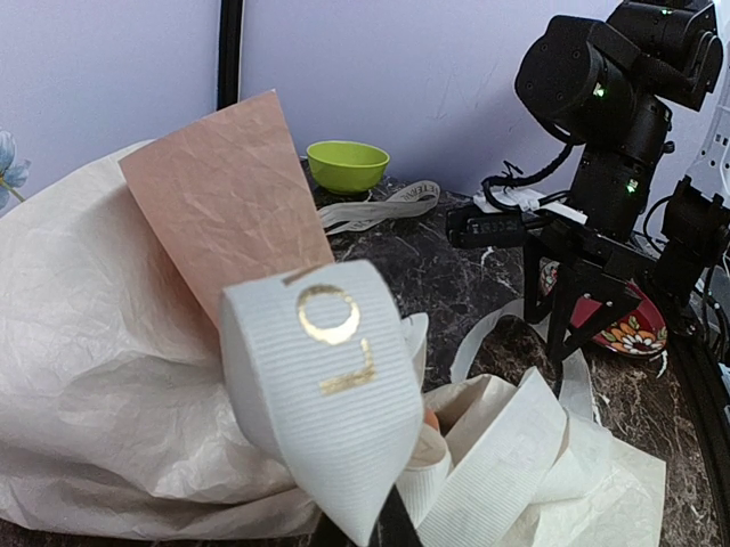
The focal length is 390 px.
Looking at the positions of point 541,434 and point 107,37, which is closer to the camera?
point 541,434

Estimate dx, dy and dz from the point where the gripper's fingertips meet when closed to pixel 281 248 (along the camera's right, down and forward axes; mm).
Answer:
(-24, -62, 19)

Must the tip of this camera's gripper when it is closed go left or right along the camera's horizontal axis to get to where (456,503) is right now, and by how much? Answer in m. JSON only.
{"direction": "right", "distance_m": 0.028}

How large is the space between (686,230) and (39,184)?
782 mm

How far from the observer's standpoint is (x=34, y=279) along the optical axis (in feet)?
0.356

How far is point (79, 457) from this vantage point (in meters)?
0.106

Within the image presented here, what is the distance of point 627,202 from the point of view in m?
0.214

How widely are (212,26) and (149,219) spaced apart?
26.46 inches

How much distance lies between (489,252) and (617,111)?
271mm

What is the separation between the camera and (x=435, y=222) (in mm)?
487

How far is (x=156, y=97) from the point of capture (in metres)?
0.526

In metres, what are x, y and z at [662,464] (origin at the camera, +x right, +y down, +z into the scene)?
(0.142, 0.088, 0.128)

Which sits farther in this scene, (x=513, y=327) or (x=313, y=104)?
(x=313, y=104)

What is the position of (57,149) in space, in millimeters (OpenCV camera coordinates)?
(-378, -159, 379)

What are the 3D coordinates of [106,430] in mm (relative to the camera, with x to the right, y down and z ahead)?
(-91, 56, 115)

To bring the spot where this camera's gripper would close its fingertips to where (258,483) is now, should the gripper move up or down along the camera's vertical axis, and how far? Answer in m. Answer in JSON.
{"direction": "down", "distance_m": 0.038}

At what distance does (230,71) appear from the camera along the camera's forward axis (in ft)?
2.145

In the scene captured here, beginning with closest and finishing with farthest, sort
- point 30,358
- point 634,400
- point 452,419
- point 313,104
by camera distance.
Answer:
point 30,358, point 452,419, point 634,400, point 313,104

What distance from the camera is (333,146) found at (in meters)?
0.552

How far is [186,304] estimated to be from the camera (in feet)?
0.494

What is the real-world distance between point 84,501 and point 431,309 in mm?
296

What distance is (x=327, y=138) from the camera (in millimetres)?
691

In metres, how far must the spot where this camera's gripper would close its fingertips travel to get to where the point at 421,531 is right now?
0.028

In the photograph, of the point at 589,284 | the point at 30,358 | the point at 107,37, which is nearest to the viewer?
the point at 30,358

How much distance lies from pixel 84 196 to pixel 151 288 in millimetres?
50

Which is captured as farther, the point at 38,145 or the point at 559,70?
the point at 38,145

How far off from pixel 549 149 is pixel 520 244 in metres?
0.423
